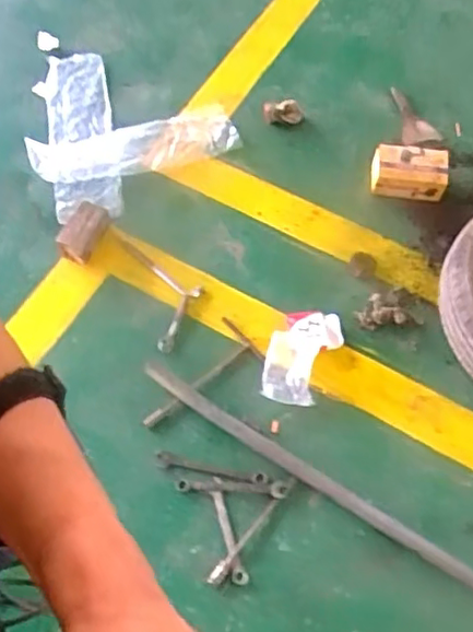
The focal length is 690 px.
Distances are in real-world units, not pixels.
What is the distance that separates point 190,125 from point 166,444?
0.792 m

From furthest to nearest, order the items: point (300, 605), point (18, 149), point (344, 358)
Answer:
point (18, 149) → point (344, 358) → point (300, 605)

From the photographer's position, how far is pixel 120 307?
5.034ft

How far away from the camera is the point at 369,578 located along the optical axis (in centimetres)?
134.2

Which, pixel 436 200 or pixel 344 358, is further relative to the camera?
pixel 436 200

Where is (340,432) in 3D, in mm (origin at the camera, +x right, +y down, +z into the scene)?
(214, 237, 1437)

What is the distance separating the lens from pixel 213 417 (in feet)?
4.679

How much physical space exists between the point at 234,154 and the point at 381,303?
56.3 centimetres

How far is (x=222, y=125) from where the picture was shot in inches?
68.81

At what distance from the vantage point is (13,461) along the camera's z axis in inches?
13.31

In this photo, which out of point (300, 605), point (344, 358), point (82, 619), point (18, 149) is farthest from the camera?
point (18, 149)

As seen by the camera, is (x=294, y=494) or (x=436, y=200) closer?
(x=294, y=494)

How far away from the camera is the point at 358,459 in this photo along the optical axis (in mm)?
1413

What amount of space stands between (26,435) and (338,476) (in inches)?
44.51

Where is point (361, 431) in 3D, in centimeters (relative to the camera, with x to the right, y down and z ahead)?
(25.9, 23.7, 144.8)

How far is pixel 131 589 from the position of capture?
306mm

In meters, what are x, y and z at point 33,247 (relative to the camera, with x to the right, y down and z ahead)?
(-0.449, -0.153, 1.534)

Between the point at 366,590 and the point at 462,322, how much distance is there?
56.4 cm

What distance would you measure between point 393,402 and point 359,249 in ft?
1.203

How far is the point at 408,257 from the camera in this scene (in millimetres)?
1611

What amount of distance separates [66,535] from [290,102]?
5.008ft

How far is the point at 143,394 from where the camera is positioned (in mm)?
1446
